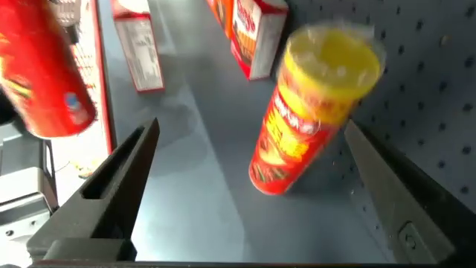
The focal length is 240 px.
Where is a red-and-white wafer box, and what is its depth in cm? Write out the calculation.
Position in the image: (131, 12)
Edge pixels: (122, 47), (154, 41)
Size in the image = sqrt((154 - 122)^2 + (47 - 41)^2) = 33 px
Actual size: about 4.4 cm
Distance = focal length * actual size / size in the image = 240 * 4.4 / 33 = 32.0 cm
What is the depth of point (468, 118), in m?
0.192
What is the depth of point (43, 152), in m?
0.453
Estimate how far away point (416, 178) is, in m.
0.084
